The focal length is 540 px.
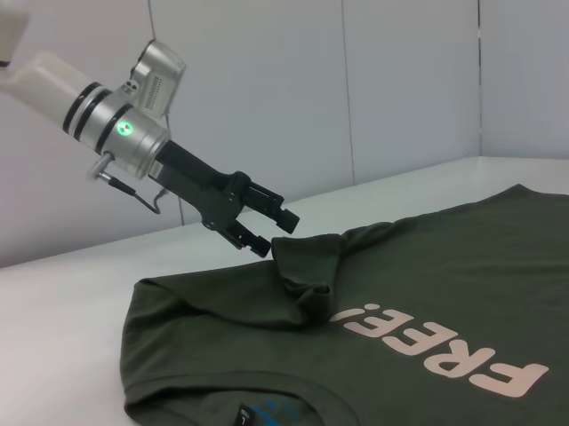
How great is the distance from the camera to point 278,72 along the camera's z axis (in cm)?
99.4

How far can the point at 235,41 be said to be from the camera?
93.9 cm

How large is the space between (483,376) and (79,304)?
0.412 meters

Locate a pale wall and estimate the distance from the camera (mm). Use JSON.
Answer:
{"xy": [356, 88], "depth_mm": 1097}

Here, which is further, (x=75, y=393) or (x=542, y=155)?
(x=542, y=155)

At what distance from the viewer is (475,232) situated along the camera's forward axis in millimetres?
668

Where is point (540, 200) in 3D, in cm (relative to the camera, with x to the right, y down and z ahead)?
(36.5, -2.2, 79.0)

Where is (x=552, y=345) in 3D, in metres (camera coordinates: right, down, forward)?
(0.183, 0.091, 0.378)

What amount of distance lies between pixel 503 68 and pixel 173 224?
31.65 inches

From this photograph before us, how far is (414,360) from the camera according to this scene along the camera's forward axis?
37.7 centimetres

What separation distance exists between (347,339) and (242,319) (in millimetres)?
98

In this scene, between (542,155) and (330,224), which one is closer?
(330,224)

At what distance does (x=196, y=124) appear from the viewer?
0.917 meters

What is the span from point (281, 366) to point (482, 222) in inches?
16.84

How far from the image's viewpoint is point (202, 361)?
15.81 inches

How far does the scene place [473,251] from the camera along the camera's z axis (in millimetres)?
599

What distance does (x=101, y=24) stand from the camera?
0.818 m

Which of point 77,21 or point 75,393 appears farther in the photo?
point 77,21
